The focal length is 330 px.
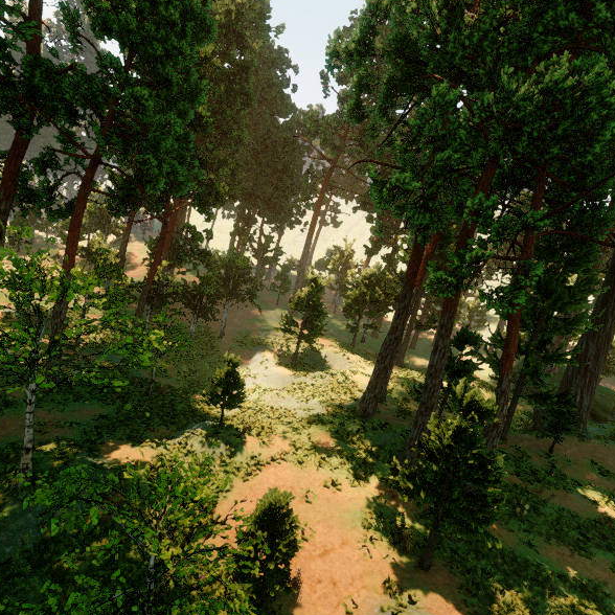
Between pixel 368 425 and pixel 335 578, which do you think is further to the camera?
pixel 368 425

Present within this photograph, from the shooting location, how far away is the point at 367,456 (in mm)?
15905

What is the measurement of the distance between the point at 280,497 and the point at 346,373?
760 inches

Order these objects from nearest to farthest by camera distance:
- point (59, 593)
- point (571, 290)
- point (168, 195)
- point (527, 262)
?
point (59, 593) < point (527, 262) < point (571, 290) < point (168, 195)

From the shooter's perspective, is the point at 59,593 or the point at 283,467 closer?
the point at 59,593

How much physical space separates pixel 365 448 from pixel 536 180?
13662mm

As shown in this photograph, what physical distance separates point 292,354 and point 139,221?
1774cm

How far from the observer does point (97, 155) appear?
1603 centimetres

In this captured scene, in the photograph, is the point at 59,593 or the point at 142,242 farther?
the point at 142,242

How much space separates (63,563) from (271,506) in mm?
6236

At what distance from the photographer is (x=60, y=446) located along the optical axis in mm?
12262

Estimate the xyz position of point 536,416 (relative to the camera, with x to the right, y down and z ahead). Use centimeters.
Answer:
(1597, 769, 2353)

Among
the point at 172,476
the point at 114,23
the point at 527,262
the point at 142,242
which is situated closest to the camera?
the point at 172,476

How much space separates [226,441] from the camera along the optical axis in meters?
14.5

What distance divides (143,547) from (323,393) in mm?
17621

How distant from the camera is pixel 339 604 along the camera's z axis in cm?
935

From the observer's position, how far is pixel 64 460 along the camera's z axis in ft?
37.6

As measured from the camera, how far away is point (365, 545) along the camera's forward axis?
11187mm

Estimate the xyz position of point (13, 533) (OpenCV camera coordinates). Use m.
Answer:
(-8.10, 6.24, 9.03)

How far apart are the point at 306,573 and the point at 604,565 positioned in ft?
36.4

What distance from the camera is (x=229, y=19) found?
1185 inches

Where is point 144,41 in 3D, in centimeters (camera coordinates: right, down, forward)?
(-687, -1121, 1416)

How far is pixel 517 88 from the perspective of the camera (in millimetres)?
10536
